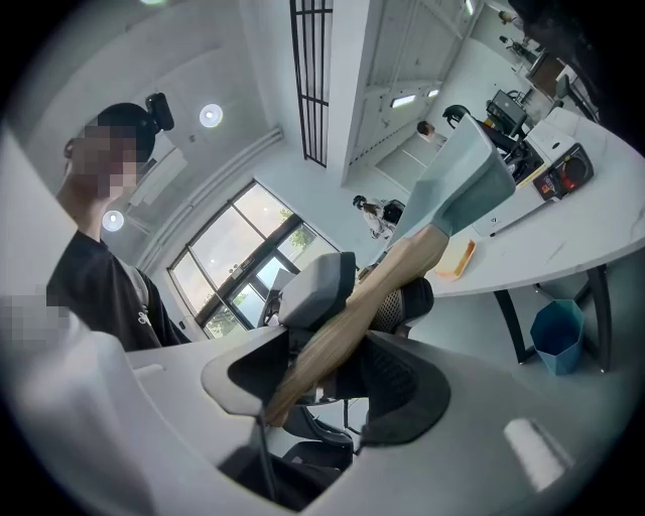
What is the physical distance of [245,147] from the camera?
321.7cm

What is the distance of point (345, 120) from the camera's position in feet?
6.184

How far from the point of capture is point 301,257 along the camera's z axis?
129.54 inches

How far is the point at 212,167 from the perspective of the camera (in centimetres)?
297.8

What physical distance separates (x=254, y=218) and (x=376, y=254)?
2941 mm

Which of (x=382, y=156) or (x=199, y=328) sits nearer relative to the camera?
(x=199, y=328)

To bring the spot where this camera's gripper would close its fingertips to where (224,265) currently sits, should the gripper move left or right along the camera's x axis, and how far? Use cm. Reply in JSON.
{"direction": "left", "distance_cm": 231.5}

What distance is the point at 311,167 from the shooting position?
352.1 centimetres

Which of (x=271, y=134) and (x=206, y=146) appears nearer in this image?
(x=206, y=146)

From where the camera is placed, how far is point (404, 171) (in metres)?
3.606

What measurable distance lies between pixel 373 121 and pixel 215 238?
4595 mm

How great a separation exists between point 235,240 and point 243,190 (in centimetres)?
140.9

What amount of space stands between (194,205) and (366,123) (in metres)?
4.283

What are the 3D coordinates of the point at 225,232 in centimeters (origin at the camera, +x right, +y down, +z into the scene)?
(-243.6, -56.8, 332.9)

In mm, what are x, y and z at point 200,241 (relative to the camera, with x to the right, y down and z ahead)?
(-3197, -361, 3264)

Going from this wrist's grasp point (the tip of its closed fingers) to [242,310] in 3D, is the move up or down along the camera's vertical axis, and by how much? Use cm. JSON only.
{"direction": "down", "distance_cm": 114.7}

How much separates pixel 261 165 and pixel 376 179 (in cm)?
304.2

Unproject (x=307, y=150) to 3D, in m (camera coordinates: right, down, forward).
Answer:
(-0.407, -2.567, 3.285)

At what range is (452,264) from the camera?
37.4cm

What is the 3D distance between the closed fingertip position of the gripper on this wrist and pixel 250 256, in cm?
347.5

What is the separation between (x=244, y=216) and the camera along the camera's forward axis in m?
3.433

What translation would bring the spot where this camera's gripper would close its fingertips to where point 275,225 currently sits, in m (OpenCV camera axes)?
(-1.131, -0.757, 3.308)

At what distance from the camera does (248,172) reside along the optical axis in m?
3.510

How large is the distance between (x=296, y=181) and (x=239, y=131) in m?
1.992
